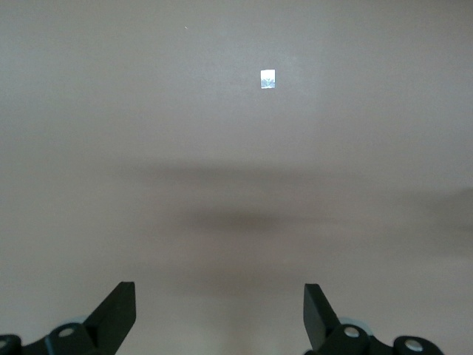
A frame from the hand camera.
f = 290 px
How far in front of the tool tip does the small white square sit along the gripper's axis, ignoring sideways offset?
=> 13.9 inches
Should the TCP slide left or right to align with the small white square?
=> right
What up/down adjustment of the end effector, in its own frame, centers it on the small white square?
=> up by 8.5 inches
